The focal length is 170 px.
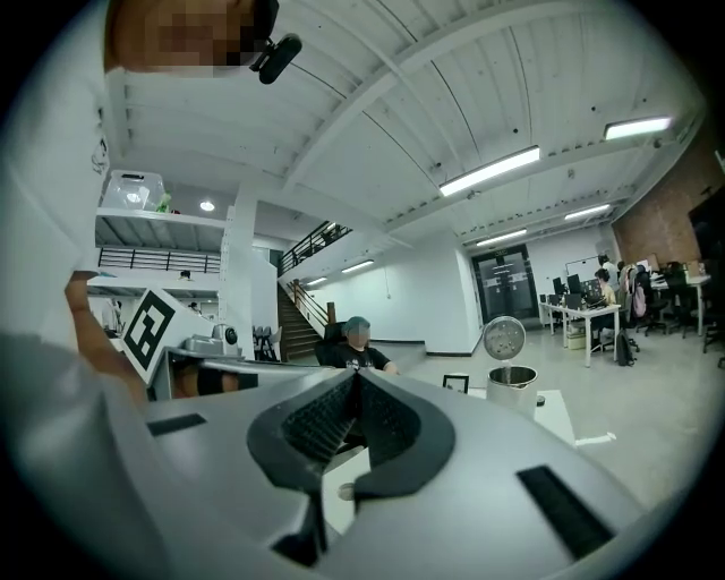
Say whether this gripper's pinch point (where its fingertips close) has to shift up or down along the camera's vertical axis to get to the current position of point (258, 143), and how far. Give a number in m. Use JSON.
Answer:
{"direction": "up", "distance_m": 1.504}

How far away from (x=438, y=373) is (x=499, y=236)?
10.467 feet

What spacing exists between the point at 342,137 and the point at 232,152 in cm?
116.6

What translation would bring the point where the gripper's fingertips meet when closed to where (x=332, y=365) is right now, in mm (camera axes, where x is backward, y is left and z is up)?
(-1140, 193, -549)

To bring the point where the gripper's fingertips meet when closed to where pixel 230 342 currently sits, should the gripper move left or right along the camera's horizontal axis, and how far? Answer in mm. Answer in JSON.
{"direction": "left", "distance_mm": 120}

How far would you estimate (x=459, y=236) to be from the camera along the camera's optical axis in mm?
3993

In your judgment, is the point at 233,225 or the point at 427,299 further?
the point at 427,299

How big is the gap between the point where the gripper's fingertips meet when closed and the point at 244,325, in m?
1.566

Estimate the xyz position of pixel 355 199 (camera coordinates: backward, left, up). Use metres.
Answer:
(-2.464, 0.049, 1.355)

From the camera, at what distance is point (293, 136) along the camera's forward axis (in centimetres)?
129.1

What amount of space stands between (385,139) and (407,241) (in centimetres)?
267.3

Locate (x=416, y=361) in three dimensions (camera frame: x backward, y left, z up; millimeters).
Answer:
(-3482, -1276, -1639)

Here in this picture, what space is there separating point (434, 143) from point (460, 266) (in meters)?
2.750

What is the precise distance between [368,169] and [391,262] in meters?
2.903

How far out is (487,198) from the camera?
2.425 m

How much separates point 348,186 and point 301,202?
67.7 cm

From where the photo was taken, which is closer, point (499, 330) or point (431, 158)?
point (499, 330)

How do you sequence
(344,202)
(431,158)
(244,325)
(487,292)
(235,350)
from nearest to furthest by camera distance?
(235,350) → (244,325) → (431,158) → (344,202) → (487,292)

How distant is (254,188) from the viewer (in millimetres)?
1538

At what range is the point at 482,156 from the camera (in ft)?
5.002

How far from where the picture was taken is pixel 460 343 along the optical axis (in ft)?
10.622

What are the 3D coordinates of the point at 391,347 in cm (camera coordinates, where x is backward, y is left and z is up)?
(-443.9, -89.5, -161.7)

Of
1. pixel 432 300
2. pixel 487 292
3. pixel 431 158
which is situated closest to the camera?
pixel 431 158

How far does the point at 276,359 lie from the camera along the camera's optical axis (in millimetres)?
3160

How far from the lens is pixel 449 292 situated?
3476mm

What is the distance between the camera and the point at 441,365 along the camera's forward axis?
3.022m

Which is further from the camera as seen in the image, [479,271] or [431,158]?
[479,271]
